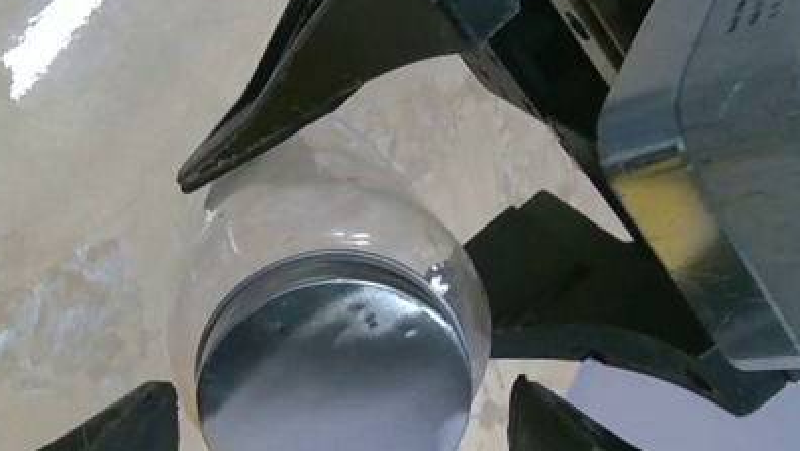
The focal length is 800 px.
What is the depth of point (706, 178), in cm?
7.8
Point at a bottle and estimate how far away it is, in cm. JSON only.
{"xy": [328, 322], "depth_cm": 14.5}
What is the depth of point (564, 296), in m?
0.194
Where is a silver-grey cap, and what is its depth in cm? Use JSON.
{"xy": [334, 363], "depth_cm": 14.9}
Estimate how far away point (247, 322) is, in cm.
14.4
